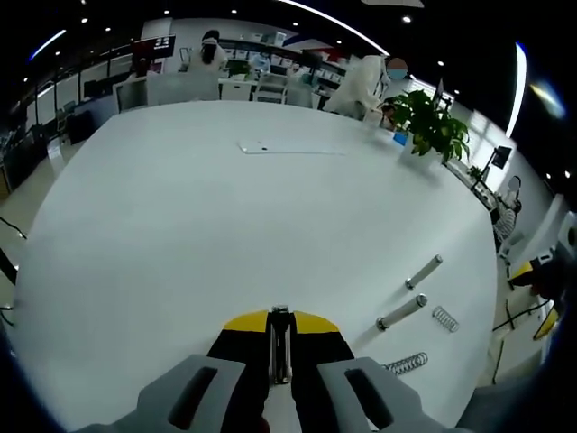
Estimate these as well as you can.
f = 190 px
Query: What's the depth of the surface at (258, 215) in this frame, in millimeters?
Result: 229 mm
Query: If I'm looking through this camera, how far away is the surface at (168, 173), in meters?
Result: 0.251 m
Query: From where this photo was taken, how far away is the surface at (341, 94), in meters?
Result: 1.135 m
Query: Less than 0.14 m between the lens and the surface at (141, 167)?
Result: no
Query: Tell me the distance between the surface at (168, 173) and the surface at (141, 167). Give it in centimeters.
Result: 6.7 cm
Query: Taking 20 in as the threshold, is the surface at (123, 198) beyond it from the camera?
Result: no
